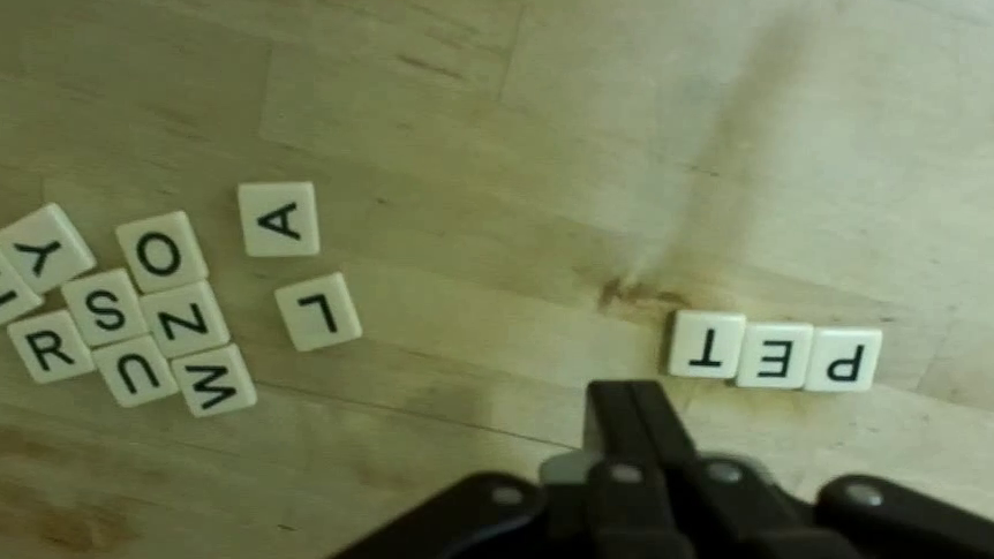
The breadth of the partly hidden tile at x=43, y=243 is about 2.0cm.
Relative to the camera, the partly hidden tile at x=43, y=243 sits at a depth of 21.6cm.
